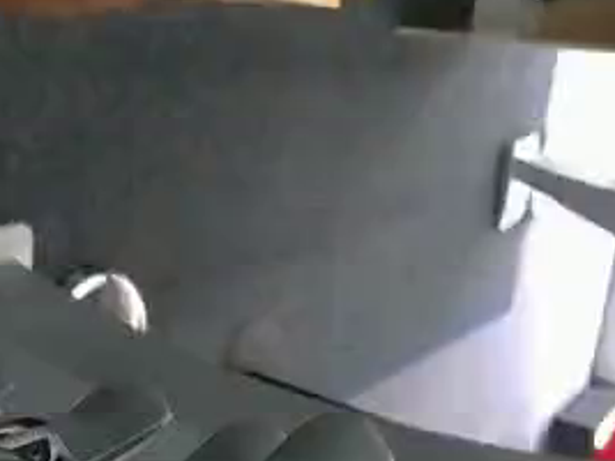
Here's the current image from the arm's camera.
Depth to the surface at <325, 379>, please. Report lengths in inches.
118.9 inches
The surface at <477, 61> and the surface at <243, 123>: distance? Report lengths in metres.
1.573 metres
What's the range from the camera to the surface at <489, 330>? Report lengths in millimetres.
4345 millimetres
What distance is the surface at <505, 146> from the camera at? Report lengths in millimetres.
4132 millimetres
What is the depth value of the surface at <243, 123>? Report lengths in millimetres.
2351 millimetres
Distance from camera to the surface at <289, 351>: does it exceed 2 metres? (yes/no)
yes
